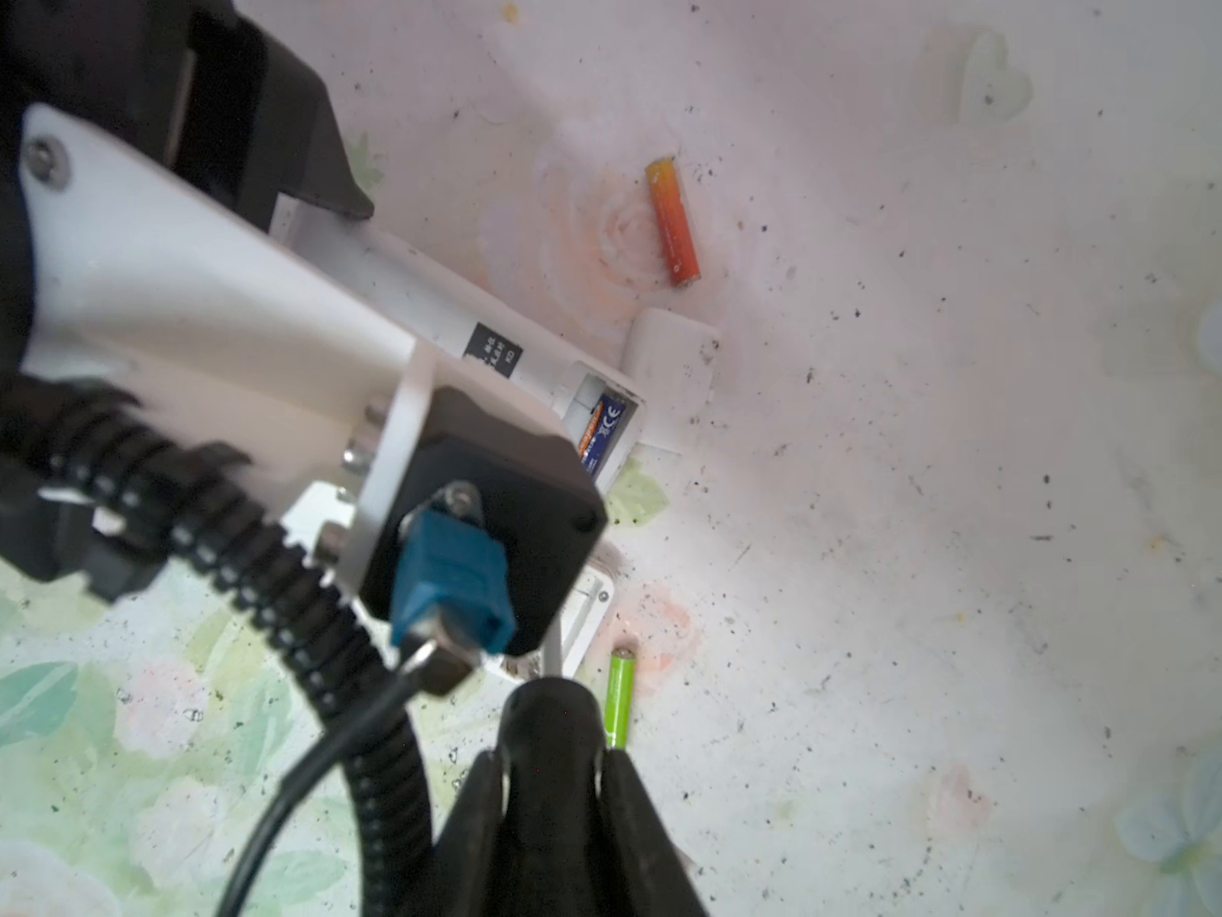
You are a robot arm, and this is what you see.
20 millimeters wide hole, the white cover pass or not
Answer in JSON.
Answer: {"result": false}
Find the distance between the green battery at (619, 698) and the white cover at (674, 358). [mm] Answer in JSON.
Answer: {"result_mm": 130}
